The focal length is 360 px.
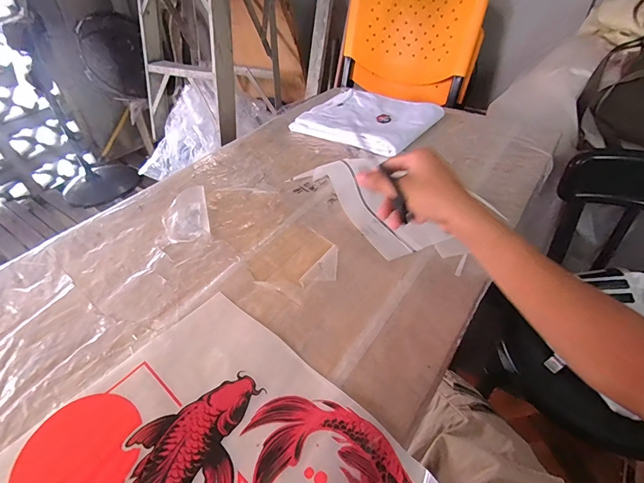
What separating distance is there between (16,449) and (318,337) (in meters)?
0.29

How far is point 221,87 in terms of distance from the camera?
48.35 inches

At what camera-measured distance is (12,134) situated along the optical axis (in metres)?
1.99

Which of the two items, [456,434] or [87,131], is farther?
[87,131]

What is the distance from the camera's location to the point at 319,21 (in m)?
1.30

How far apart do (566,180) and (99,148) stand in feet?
7.88

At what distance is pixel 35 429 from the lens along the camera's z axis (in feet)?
1.11

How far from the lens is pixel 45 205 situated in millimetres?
2016

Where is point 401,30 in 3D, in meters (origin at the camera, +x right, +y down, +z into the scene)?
(0.280, -0.746, 1.266)

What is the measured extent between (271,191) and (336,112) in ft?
0.99

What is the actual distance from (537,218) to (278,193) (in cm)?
65.4

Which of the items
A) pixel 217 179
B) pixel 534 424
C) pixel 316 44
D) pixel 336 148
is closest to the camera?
pixel 217 179

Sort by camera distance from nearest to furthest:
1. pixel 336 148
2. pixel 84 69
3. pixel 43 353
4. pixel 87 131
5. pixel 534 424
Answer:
pixel 43 353
pixel 336 148
pixel 534 424
pixel 84 69
pixel 87 131

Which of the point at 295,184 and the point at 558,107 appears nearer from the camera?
the point at 295,184

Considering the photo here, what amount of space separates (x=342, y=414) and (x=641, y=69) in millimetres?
996

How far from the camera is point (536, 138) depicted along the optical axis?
2.286 ft

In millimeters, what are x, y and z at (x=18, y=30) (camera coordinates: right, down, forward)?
(-1369, -951, 1615)

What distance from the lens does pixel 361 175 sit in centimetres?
41.6

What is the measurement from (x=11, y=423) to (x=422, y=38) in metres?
1.40

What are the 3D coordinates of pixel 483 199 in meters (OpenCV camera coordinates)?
(0.253, -0.065, 0.560)

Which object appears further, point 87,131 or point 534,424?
point 87,131

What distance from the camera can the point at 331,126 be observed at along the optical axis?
2.407 feet

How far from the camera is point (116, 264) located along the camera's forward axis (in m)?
0.50
